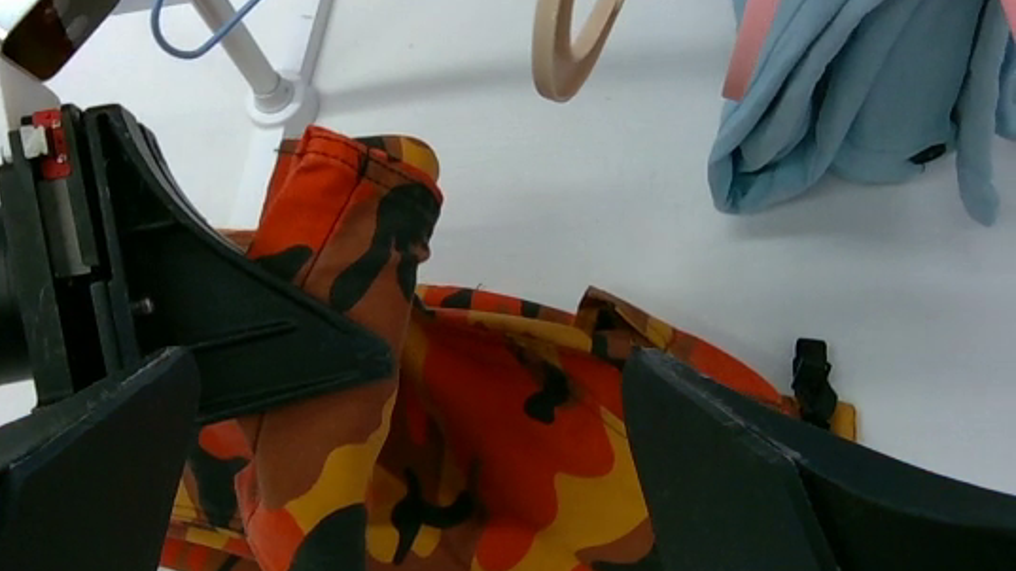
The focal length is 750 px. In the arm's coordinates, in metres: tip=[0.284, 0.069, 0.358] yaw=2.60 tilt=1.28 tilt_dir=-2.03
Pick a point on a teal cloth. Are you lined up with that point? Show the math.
Teal cloth: pixel (865, 17)
Going straight down, the gripper lands at: (567, 513)
Error right in the picture ≈ 0.169 m
Error up in the picture ≈ 0.200 m
Picture right, in the arm's axes = (cos(yaw), sin(yaw)) = (cos(2.60), sin(2.60)) = (-0.857, 0.516)
Picture up, in the arm's axes = (-sin(yaw), cos(yaw)) = (-0.516, -0.857)
Move = error right × picture right + error up × picture up = 0.169 × (-0.857, 0.516) + 0.200 × (-0.516, -0.857) = (-0.248, -0.084) m
New position = tip + move = (0.284, 0.069) + (-0.248, -0.084) = (0.036, -0.015) m
Length of the move = √((-0.248)² + (-0.084)²) = 0.262 m
Lined up (within 0.02 m)? 0.262 ≥ 0.02, so no
